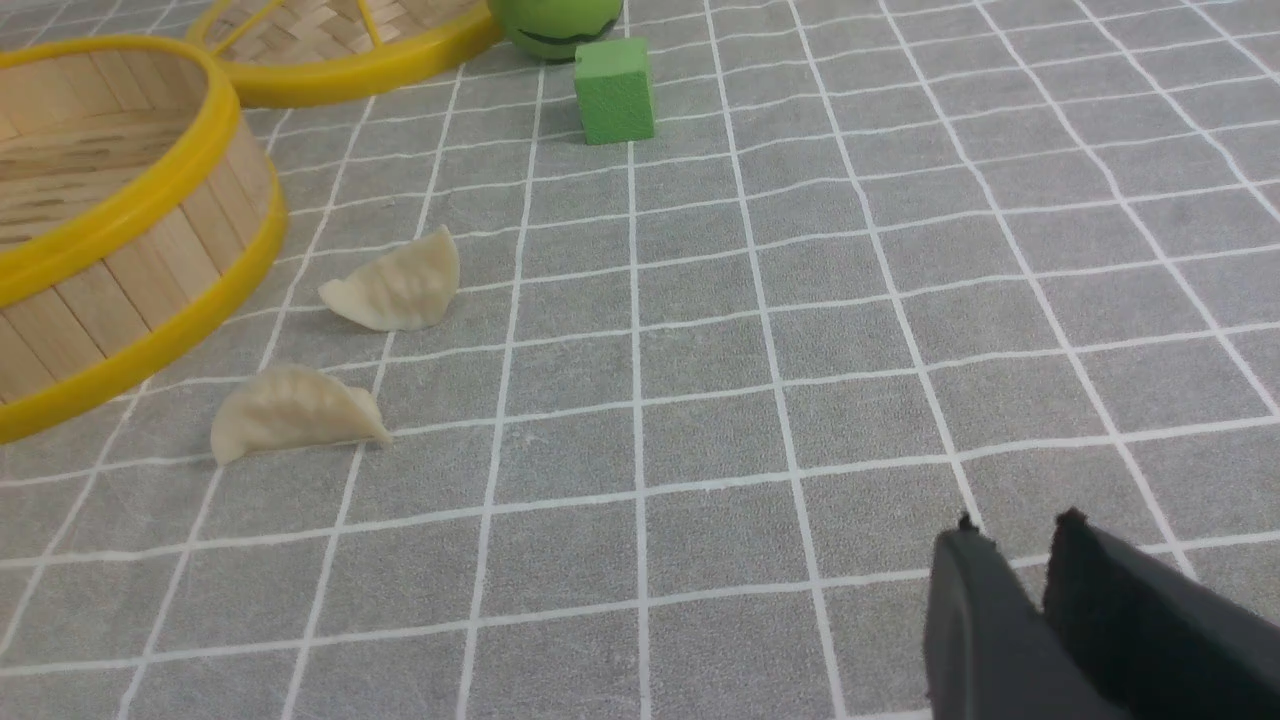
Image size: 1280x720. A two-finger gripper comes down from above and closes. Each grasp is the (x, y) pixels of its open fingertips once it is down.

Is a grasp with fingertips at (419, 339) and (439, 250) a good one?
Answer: Yes

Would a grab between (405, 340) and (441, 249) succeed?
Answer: Yes

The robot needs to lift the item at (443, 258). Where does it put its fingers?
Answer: [[429, 321], [462, 264]]

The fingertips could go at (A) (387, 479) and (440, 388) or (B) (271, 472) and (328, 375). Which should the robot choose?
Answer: B

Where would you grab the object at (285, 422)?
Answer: [[288, 477], [326, 366]]

